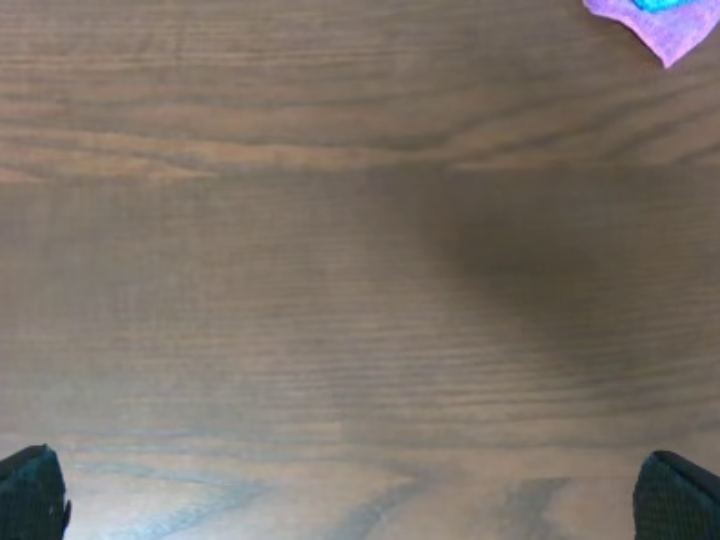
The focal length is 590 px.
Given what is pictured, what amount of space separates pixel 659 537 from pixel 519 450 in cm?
23.8

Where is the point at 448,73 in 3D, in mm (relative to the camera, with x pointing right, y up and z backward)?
(56, 126, -383)

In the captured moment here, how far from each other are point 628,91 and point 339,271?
221mm

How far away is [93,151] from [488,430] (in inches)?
11.22

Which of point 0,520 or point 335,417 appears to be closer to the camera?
point 0,520

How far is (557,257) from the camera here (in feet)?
1.15

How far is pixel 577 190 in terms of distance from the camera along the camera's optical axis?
1.189 feet

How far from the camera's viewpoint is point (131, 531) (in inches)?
11.71

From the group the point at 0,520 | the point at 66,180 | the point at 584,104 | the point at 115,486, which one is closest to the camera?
the point at 0,520

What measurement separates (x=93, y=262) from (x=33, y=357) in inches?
2.43

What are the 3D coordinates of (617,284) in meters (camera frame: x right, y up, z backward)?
(0.149, -0.009, -0.346)

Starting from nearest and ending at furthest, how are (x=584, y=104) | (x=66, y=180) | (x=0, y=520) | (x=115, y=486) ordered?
1. (x=0, y=520)
2. (x=115, y=486)
3. (x=66, y=180)
4. (x=584, y=104)

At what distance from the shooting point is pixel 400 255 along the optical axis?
13.61 inches

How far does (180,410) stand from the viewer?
316mm

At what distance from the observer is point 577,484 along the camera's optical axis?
312 millimetres

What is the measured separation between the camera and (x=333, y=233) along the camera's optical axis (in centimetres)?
34.8

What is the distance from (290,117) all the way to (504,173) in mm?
137

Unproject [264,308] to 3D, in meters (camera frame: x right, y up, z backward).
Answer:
(-0.054, -0.022, -0.334)

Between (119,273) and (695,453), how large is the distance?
1.099 feet

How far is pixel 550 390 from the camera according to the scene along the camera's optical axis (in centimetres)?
32.7

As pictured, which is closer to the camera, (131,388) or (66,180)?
(131,388)

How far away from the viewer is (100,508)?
0.984ft

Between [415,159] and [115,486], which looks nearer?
[115,486]
